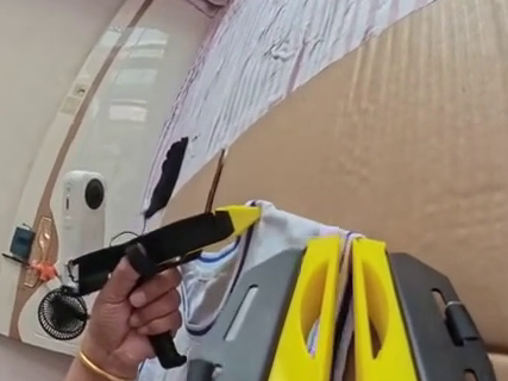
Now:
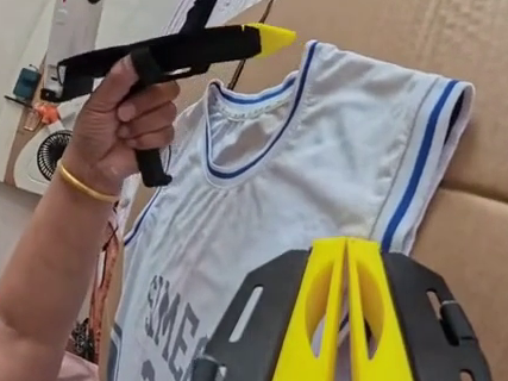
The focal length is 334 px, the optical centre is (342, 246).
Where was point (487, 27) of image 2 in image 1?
[375, 168]
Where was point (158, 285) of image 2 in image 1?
out of view
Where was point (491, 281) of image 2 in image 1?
out of view
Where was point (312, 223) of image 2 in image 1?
hidden
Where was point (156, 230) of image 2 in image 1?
out of view
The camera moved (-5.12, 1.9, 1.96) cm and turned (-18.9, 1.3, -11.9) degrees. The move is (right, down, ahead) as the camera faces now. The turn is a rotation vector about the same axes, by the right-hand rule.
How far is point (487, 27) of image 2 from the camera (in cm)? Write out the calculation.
Match in image 1: (375, 168)
Lens distortion: too large to triangulate
Depth by eye ≈ 16.1 cm
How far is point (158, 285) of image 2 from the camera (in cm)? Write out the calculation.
Match in image 1: out of view, so can't triangulate
Depth by eye ≈ 43.9 cm
